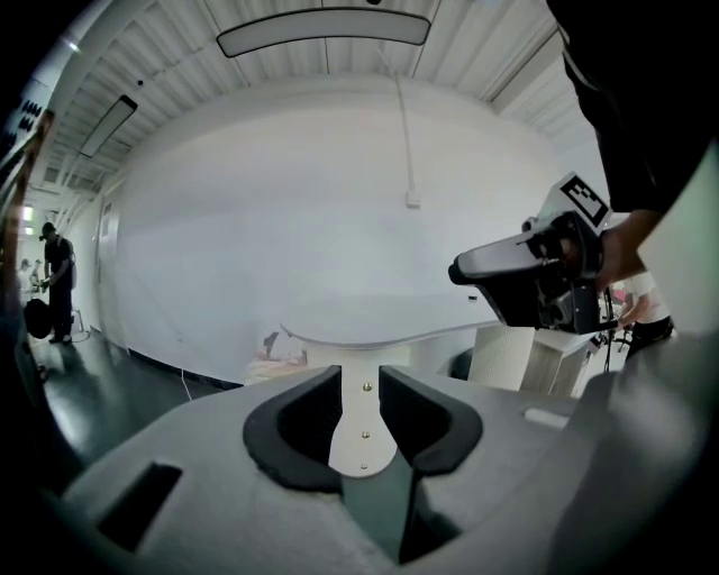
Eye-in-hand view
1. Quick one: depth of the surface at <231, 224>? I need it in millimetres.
It's 926 mm away.
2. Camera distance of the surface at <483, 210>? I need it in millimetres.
982 mm from the camera.
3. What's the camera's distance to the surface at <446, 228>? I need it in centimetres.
The depth is 97.9 cm.
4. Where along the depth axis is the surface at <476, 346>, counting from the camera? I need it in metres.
That's 0.749 m.
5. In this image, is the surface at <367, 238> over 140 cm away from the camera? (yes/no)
No.
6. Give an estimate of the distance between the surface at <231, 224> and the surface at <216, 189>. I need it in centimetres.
That's roughly 33.1 cm.
